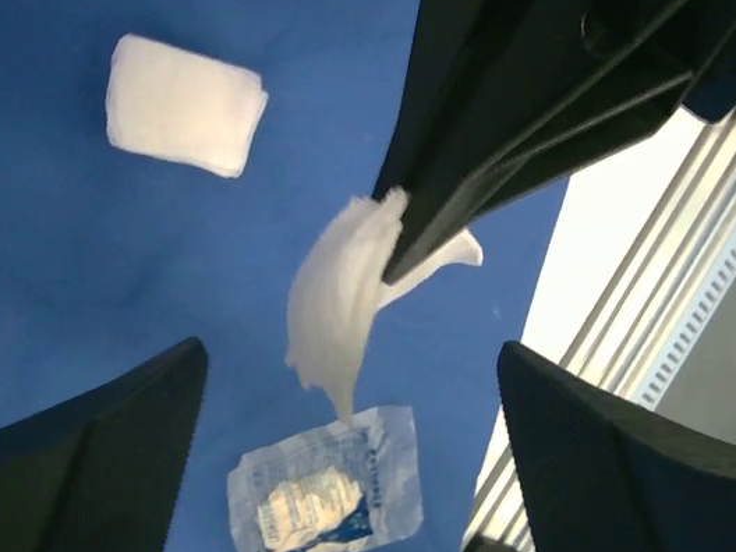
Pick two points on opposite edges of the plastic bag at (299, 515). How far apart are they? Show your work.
True span ~ 12.7 cm
Opposite edges: (234, 540), (417, 470)
Apparent span = sqrt((417 - 234)**2 + (540 - 470)**2) = 196 px
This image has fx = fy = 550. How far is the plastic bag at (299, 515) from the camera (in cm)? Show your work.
Distance from the camera = focal length * true span / apparent span = 550 * 12.7 / 196 = 35.6 cm
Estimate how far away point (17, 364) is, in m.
0.261
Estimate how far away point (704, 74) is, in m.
0.109
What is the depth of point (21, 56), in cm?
23.1
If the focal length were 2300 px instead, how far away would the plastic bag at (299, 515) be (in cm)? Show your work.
Distance from the camera = focal length * true span / apparent span = 2300 * 12.7 / 196 = 149.0 cm
